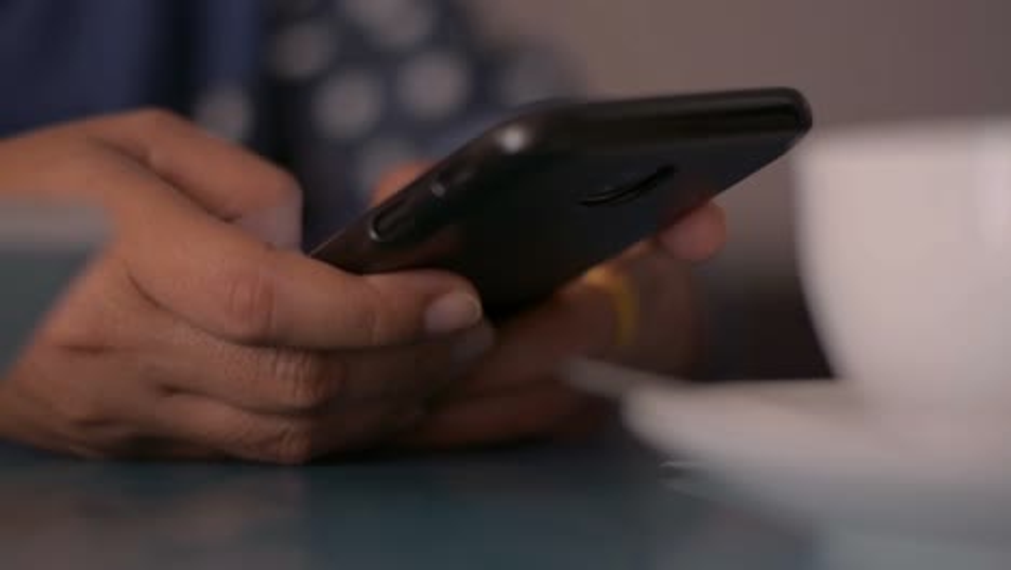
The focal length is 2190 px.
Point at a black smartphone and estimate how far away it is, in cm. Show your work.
Location: (569, 188)
Edge pixels: (318, 258), (806, 111)
Size in the image = sqrt((806 - 318)^2 + (258 - 111)^2) = 510 px
Actual size: about 9.7 cm
Distance from the camera = focal length * actual size / size in the image = 2190 * 9.7 / 510 = 41.7 cm
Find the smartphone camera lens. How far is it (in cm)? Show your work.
Location: (629, 188)
Edge pixels: (582, 204), (677, 171)
Size in the image = sqrt((677 - 582)^2 + (204 - 171)^2) = 101 px
Actual size: about 2.0 cm
Distance from the camera = focal length * actual size / size in the image = 2190 * 2.0 / 101 = 43.4 cm
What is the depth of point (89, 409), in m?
0.486
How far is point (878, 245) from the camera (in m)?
0.407
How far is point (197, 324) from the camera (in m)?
0.457
